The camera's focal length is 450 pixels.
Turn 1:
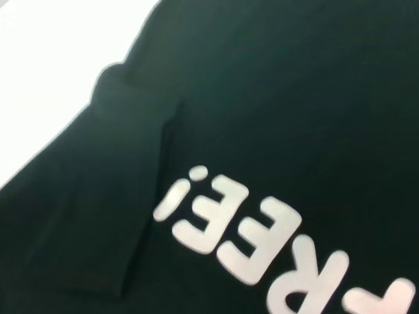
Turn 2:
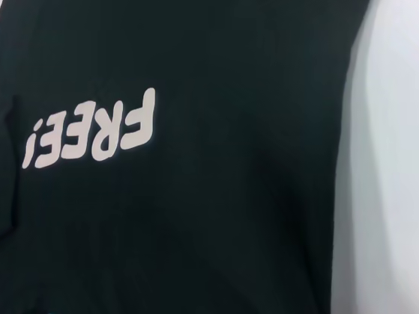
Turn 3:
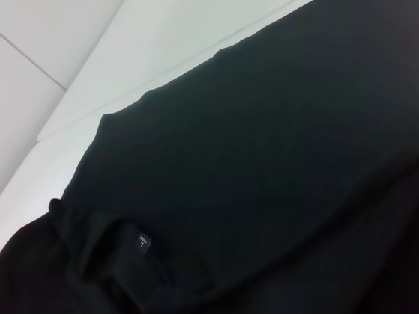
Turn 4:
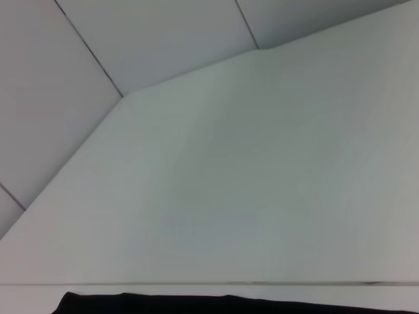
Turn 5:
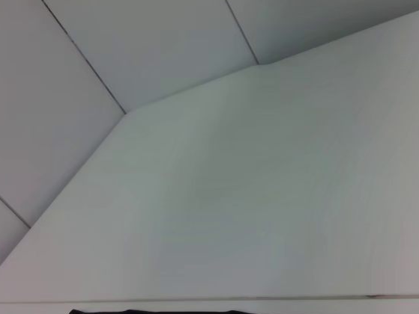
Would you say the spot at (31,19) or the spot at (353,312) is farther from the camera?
The spot at (31,19).
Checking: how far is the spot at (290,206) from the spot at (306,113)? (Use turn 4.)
0.198 m.
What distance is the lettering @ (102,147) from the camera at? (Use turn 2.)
0.384 m.
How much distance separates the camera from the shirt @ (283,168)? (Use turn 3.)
0.377 m.
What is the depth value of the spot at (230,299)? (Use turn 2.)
0.267 m.
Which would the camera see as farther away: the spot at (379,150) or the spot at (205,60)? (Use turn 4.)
The spot at (205,60).
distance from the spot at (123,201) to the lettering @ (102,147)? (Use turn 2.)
0.061 m.
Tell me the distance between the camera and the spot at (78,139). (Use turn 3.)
0.829 m.
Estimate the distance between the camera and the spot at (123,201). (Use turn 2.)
0.346 m.
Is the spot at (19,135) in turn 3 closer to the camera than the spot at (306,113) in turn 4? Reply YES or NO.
NO.
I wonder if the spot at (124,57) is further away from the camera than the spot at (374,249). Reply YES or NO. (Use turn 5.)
YES.
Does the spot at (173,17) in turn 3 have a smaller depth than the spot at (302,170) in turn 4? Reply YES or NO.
NO.
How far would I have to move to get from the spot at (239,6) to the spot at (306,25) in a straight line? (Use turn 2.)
0.066 m.
